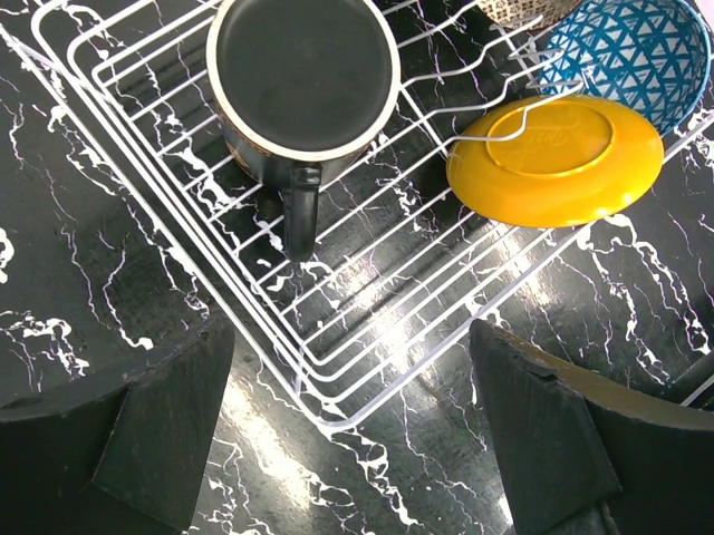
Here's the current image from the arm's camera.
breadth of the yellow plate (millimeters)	139
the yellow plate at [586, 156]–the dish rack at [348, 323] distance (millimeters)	217
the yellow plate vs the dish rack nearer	yellow plate
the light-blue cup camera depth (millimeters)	319
